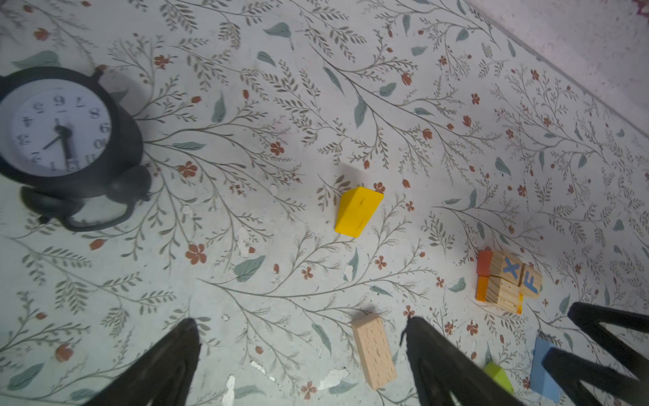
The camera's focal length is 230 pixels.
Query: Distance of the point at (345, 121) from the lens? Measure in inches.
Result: 10.8 inches
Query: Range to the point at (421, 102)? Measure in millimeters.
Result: 308 millimeters
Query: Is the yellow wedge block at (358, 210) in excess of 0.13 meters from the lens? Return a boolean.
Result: True
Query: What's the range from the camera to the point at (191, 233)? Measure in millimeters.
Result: 216 millimeters
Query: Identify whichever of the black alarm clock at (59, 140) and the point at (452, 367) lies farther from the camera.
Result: The black alarm clock at (59, 140)
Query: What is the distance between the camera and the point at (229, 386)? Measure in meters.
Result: 0.207 meters
